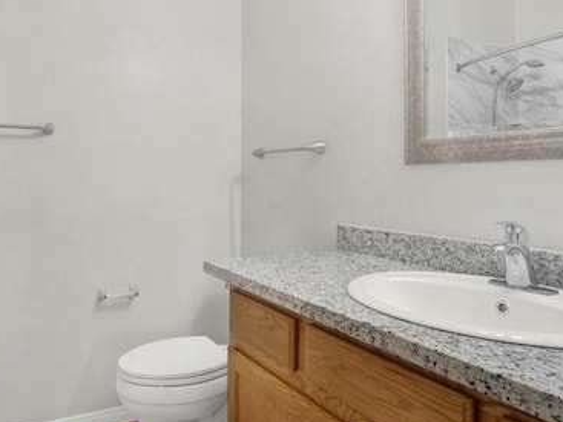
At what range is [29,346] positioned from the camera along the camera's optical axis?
176 centimetres

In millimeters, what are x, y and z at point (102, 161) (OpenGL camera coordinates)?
(-815, 221, -1893)

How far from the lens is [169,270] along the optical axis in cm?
212

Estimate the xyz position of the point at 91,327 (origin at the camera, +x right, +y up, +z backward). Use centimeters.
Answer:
(-86, -52, -191)

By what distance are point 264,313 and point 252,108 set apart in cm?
130

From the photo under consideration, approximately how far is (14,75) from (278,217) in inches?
51.2

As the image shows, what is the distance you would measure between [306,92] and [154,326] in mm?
1282

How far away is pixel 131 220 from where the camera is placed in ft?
6.54

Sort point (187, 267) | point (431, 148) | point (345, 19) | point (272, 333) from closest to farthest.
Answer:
point (272, 333)
point (431, 148)
point (345, 19)
point (187, 267)

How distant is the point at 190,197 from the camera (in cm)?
217

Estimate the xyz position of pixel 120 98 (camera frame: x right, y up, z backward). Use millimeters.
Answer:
(-745, 518, -1926)

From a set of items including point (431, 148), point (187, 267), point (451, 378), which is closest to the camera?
point (451, 378)

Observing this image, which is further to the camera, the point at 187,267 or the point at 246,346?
the point at 187,267

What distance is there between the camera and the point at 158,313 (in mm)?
2097

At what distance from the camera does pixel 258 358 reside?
1247 millimetres

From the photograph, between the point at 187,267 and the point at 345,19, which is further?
the point at 187,267

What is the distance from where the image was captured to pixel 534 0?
1.22 m

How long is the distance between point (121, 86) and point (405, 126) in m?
1.24

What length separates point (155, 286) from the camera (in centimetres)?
208

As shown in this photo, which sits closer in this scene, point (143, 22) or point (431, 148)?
point (431, 148)

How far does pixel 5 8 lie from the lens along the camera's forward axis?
5.30 feet

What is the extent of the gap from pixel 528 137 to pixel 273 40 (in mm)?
1228

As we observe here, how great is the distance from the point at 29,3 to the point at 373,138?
151 cm
